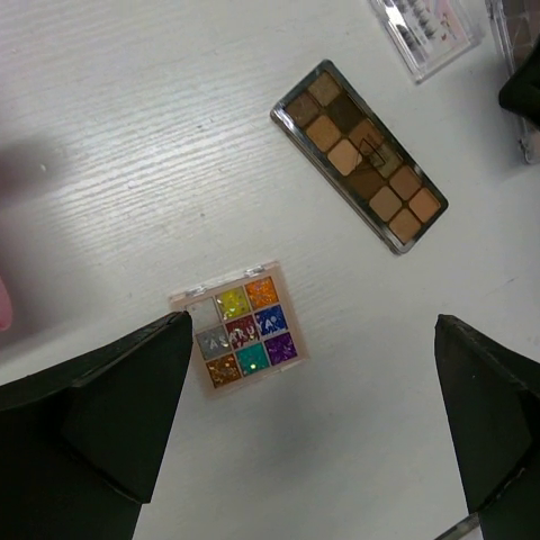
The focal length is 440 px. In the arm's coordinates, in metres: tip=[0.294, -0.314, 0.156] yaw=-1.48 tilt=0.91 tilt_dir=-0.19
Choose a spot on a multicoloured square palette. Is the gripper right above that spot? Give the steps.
Multicoloured square palette: at (240, 341)
Spot straight below the gripper: (247, 296)
Gap right in the image ≈ -0.006 m
Gap up in the image ≈ -0.029 m
Image right, in the arm's axes = (cos(yaw), sin(yaw)) = (cos(-1.48), sin(-1.48)) = (0.091, -0.996)
Image up, in the arm's axes = (-sin(yaw), cos(yaw)) = (0.996, 0.091)
Move = gap right × image right + gap up × image up = -0.006 × (0.091, -0.996) + (-0.029) × (0.996, 0.091) = (-0.029, 0.003) m
Goal = tip + move = (0.294, -0.314) + (-0.029, 0.003) = (0.265, -0.311) m
Distance to move = √((-0.029)² + 0.003²) = 0.029 m
Lined up (within 0.02 m)? 0.029 ≥ 0.02, so no
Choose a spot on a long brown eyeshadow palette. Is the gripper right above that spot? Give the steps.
Long brown eyeshadow palette: at (359, 154)
Spot straight below the gripper: (247, 296)
Gap right in the image ≈ 0.074 m
Gap up in the image ≈ 0.094 m
Image right, in the arm's axes = (cos(yaw), sin(yaw)) = (cos(-1.48), sin(-1.48)) = (0.091, -0.996)
Image up, in the arm's axes = (-sin(yaw), cos(yaw)) = (0.996, 0.091)
Move = gap right × image right + gap up × image up = 0.074 × (0.091, -0.996) + 0.094 × (0.996, 0.091) = (0.100, -0.065) m
Goal = tip + move = (0.294, -0.314) + (0.100, -0.065) = (0.394, -0.379) m
Distance to move = √(0.100² + (-0.065)²) = 0.119 m
Lined up (within 0.02 m)? 0.119 ≥ 0.02, so no
